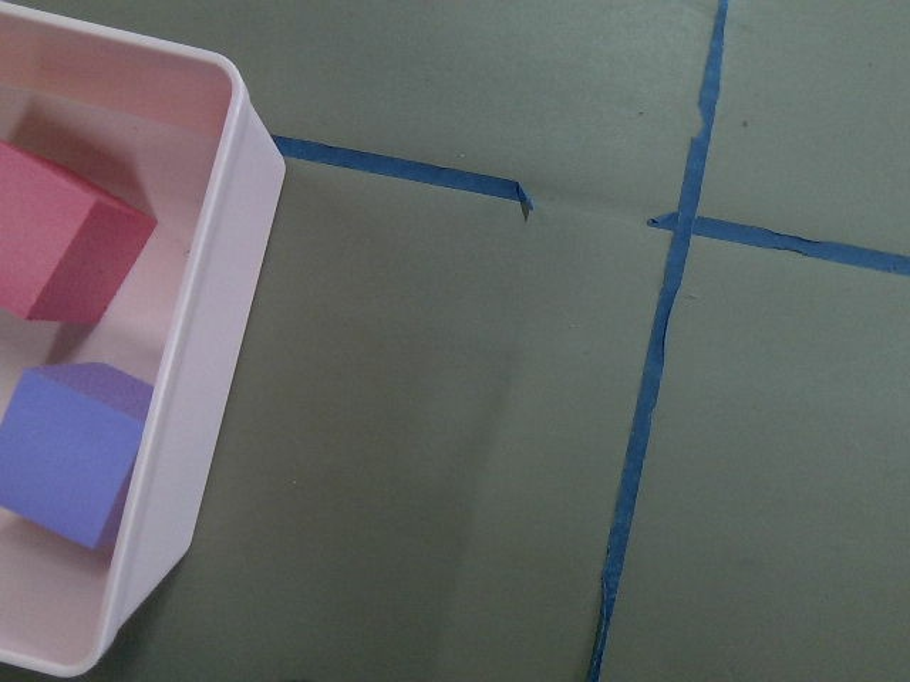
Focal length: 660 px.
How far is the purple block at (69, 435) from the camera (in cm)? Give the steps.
Real size ≈ 7.9 cm
Endpoints: (46, 526), (88, 363)
Size in pixels = √((88 - 46)² + (526 - 363)²) = 168 px
Depth = focal length × real size / size in pixels = 660 × 7.9 / 168 = 31.0 cm
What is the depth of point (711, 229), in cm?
34.8
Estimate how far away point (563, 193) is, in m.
0.348
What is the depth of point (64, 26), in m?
0.246
